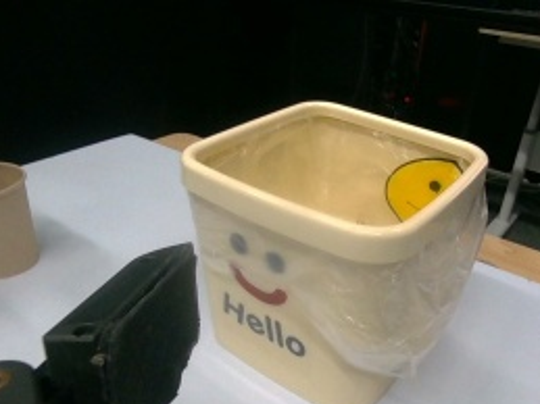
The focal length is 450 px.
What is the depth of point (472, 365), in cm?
34.1
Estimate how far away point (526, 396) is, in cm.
31.9
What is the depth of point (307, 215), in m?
0.221
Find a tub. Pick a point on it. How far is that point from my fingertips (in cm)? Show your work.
Where the fingertips would meet: at (364, 284), depth: about 11.2 cm
Tub: at (336, 250), depth: about 22.0 cm
Forward = object depth - fingertip depth = 22.0 - 11.2 = 10.8 cm
Right of the fingertips: about -0.5 cm
Down from the fingertips: about -0.8 cm
Straight-line distance = sqrt(forward^2 + right^2 + down^2) = sqrt(10.8^2 + (-0.5)^2 + (-0.8)^2) = 10.8 cm
